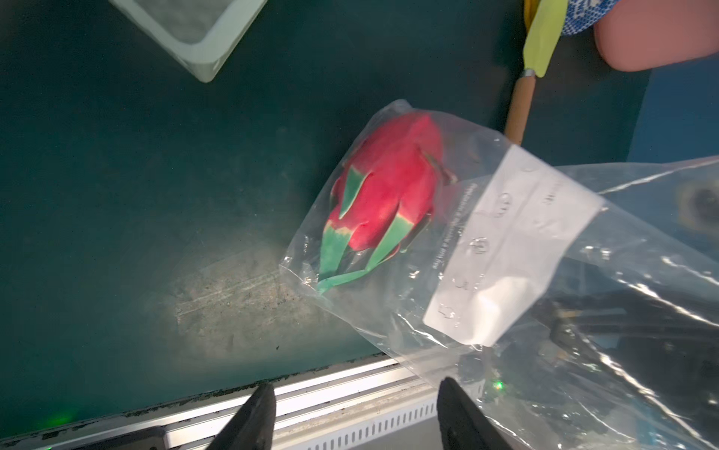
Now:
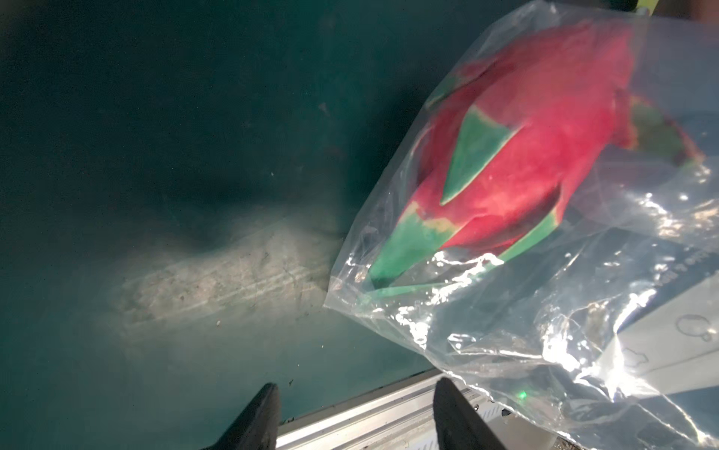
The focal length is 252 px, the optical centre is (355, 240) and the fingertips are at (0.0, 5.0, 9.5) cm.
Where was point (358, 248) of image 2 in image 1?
[309, 252]
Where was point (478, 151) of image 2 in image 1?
[352, 188]
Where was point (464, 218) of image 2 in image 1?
[354, 225]
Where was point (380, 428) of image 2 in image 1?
[354, 394]
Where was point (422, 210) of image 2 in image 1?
[334, 224]
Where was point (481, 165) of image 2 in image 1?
[354, 194]
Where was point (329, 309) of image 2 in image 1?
[300, 297]
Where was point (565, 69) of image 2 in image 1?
[392, 139]
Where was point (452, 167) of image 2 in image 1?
[343, 197]
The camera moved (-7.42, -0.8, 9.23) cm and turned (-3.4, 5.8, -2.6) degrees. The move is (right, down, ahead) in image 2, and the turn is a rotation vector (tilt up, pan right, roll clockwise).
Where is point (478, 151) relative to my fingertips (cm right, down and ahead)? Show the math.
Same point in image 1: (352, 188)
Lens distortion: small
Without the rotation = (352, 188) rotated by (3.4, -5.8, 2.6) degrees = (329, 171)
Disparity in x = 329 − 478 = -149 px
Pixels from centre = 329 − 355 = -26 px
Depth = (focal length × move right − pixels from centre × move ahead) / disparity = (252 × (-7.42) − (-26) × 9.23) / (-149) = (-1869.84 − (-239.98)) / (-149) = -1629.86 / (-149) = 10.9 cm
Right of the camera ≈ 5.3 cm
Down from the camera ≈ -3.6 cm
Offset = (right, down, depth) − fingertips = (5.3, -3.6, 10.9) − (0.0, 5.0, 9.5) = (5.3, -8.6, 1.4) cm
Would closing now pinch that exact spot? no
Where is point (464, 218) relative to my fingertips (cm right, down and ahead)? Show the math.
Same point in image 1: (354, 225)
Lens distortion: small
Without the rotation = (354, 225) rotated by (3.4, -5.8, 2.6) degrees = (329, 209)
Disparity in x = 329 − 464 = -135 px
Pixels from centre = 329 − 355 = -26 px
Depth = (focal length × move right − pixels from centre × move ahead) / disparity = (252 × (-7.42) − (-26) × 9.23) / (-135) = (-1869.84 − (-239.98)) / (-135) = -1629.86 / (-135) = 12.1 cm
Right of the camera = (x − centre x) × depth / focal length = (464 − 355) × 12.1 / 252 = 5.2 cm
Down from the camera = (y − centre y) × depth / focal length = (218 − 240) × 12.1 / 252 = -1.1 cm
Offset = (right, down, depth) − fingertips = (5.2, -1.1, 12.1) − (0.0, 5.0, 9.5) = (5.2, -6.1, 2.6) cm
Would closing now pinch that exact spot? no
